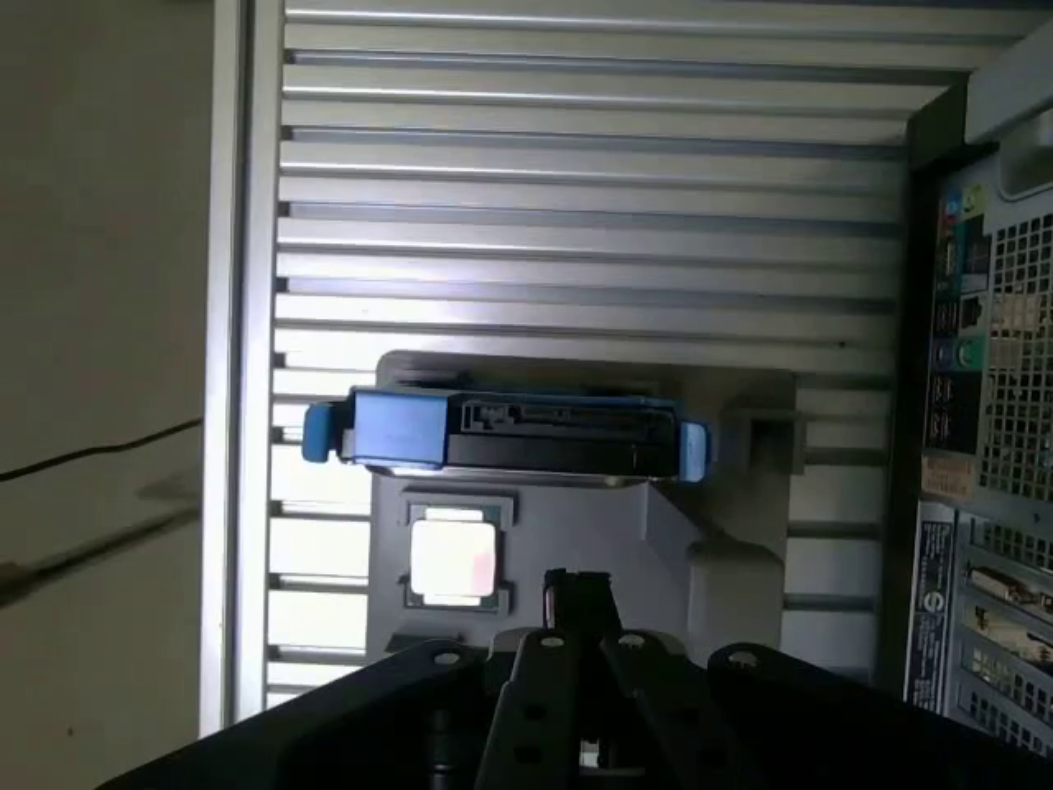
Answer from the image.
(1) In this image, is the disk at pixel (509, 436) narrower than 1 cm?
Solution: No
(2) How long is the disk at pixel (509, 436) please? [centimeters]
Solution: 11.0
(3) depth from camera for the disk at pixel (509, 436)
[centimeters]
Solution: 18.6
